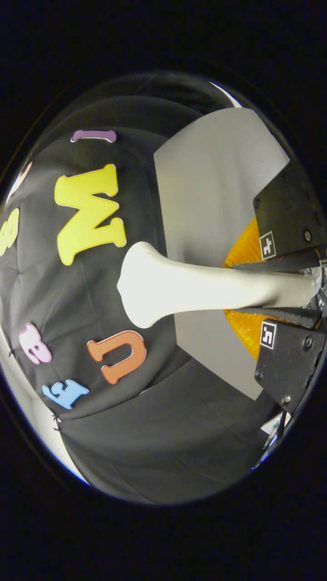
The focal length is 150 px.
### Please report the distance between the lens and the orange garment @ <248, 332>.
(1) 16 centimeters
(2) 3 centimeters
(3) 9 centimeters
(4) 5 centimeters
(3) 9 centimeters

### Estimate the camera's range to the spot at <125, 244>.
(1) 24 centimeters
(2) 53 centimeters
(2) 53 centimeters

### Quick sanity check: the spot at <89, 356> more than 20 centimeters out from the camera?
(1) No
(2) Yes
(2) Yes

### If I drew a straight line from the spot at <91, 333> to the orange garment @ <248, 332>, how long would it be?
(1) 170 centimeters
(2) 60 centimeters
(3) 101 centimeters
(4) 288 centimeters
(2) 60 centimeters

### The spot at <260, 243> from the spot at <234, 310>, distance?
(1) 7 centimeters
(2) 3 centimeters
(1) 7 centimeters

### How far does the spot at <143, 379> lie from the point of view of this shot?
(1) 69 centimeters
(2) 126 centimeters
(1) 69 centimeters

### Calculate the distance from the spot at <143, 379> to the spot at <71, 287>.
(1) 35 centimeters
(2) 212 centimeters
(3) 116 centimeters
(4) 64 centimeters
(4) 64 centimeters

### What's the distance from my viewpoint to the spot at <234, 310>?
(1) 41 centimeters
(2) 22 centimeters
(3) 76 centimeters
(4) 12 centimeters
(4) 12 centimeters

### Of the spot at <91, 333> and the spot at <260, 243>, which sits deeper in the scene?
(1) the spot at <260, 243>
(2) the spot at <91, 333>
(2) the spot at <91, 333>

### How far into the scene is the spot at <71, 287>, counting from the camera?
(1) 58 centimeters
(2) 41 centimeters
(2) 41 centimeters

